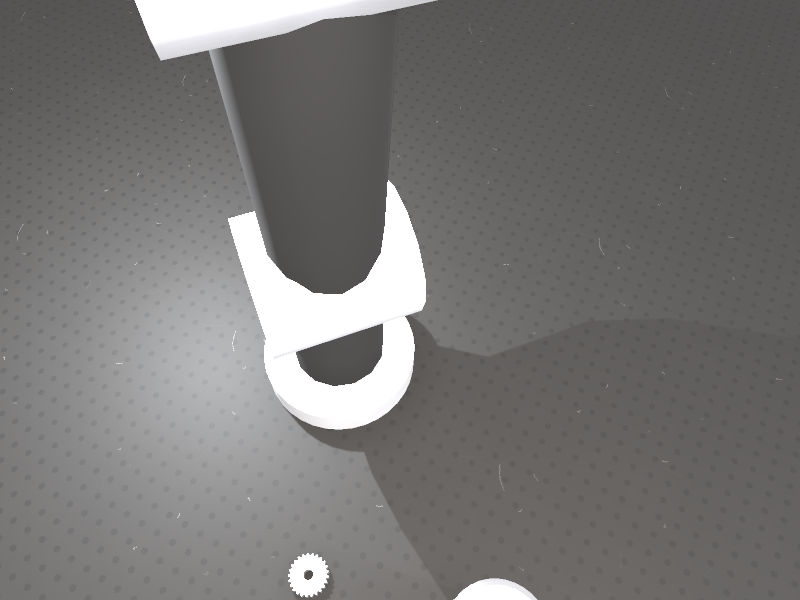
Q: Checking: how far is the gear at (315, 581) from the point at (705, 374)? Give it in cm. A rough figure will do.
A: 40
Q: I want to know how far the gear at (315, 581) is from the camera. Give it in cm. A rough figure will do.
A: 47
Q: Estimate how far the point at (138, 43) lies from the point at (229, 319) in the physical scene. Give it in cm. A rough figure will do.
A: 47
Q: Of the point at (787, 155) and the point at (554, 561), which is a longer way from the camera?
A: point at (787, 155)
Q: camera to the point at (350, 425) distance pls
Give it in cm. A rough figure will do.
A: 54
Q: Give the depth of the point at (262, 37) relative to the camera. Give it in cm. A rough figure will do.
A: 20
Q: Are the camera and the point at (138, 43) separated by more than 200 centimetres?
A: No.
